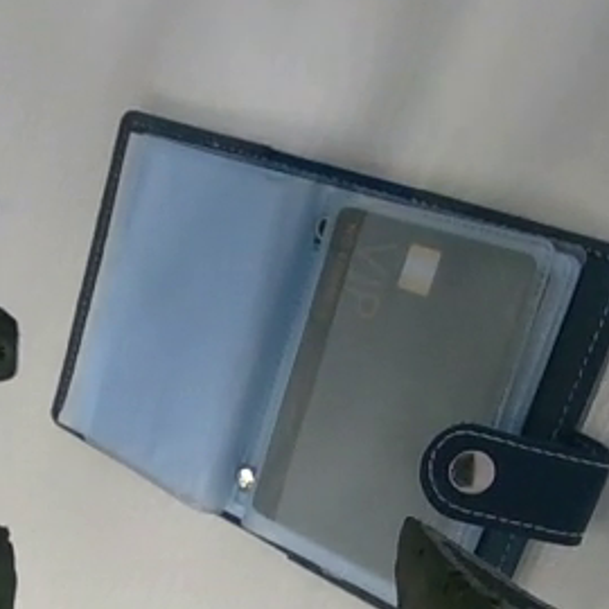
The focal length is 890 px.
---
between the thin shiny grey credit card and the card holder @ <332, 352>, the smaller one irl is the thin shiny grey credit card.
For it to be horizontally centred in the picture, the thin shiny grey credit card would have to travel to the left.
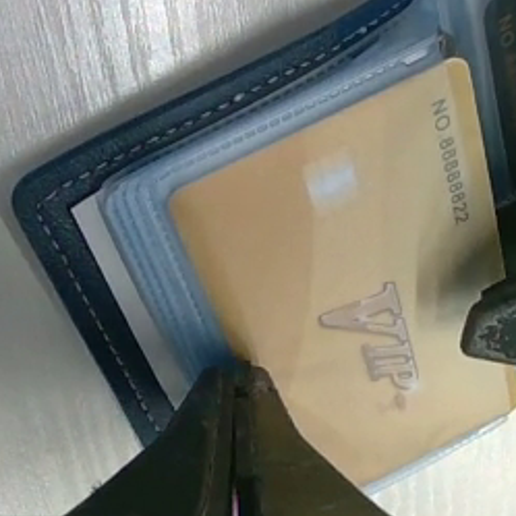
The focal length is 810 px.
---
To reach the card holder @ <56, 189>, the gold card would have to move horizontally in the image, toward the left.
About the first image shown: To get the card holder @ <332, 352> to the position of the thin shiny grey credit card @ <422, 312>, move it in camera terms 21 mm right, 9 mm up and 14 mm back.
